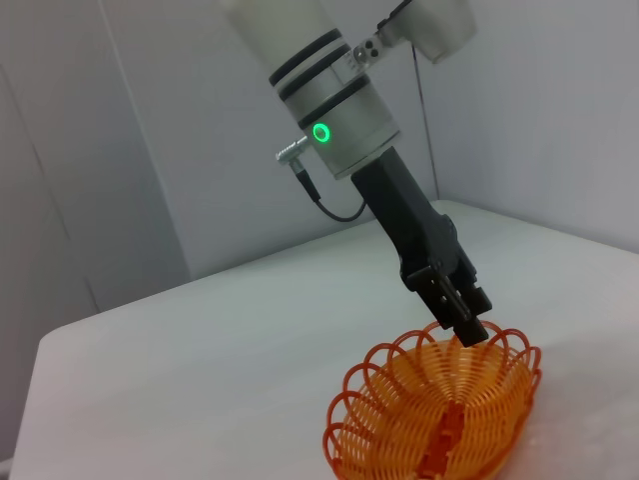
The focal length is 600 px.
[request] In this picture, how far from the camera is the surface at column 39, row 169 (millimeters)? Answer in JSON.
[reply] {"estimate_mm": 1116}
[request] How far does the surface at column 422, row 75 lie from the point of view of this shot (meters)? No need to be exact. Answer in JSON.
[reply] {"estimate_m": 0.87}
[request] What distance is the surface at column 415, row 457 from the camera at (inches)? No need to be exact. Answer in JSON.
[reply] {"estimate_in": 15}
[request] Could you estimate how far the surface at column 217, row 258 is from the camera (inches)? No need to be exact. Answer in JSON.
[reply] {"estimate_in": 34}
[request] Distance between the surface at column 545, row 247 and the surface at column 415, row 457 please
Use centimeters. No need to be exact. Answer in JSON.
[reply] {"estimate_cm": 36}
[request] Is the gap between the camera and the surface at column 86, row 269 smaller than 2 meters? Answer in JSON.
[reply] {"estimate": true}
